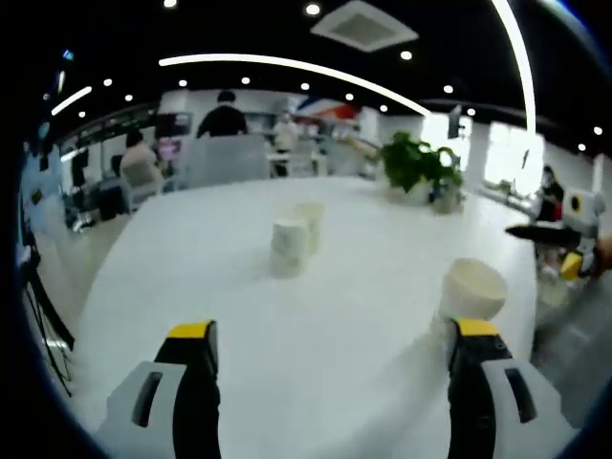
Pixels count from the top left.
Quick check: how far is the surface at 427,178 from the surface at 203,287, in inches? Approx. 32.0 in.
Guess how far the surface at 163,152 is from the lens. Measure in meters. Approx. 1.888 m.
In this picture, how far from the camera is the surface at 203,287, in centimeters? Approx. 26.0 cm.
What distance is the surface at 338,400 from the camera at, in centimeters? Approx. 14.2 cm.
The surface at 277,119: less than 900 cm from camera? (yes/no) Yes.
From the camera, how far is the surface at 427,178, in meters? Approx. 0.724 m.
